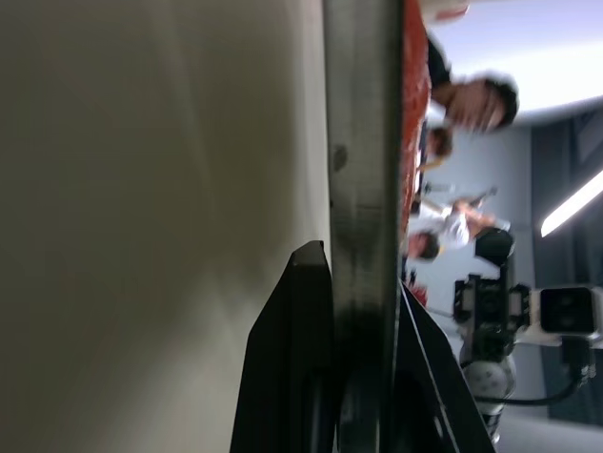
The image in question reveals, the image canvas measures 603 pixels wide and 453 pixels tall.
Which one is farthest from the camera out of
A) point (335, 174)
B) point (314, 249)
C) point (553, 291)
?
point (553, 291)

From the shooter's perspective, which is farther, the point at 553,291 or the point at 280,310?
the point at 553,291

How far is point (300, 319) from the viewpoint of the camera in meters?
0.067

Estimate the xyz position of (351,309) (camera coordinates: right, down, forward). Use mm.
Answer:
(8, 13, 58)

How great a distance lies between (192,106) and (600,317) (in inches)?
15.61

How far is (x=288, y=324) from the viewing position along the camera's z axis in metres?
0.068

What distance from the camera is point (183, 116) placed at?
9.3 centimetres

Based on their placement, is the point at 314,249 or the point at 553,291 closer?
the point at 314,249

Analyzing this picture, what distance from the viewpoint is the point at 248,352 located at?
0.216 ft

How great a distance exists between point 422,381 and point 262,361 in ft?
0.088

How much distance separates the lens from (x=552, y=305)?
35.9cm

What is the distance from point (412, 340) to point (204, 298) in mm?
57

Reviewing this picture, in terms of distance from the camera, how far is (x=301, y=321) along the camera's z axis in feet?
0.220

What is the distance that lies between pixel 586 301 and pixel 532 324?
50mm

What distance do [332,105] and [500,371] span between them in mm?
405

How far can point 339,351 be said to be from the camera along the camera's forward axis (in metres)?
0.060

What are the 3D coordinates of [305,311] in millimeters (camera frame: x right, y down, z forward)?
(1, 16, 69)

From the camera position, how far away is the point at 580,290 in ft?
1.147

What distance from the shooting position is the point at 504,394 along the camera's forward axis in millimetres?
365

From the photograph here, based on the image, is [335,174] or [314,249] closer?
[335,174]

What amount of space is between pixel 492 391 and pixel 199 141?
39.2 centimetres

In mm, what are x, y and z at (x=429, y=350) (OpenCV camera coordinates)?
(23, 22, 67)

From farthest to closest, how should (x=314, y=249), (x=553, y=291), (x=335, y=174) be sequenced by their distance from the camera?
(x=553, y=291) → (x=314, y=249) → (x=335, y=174)
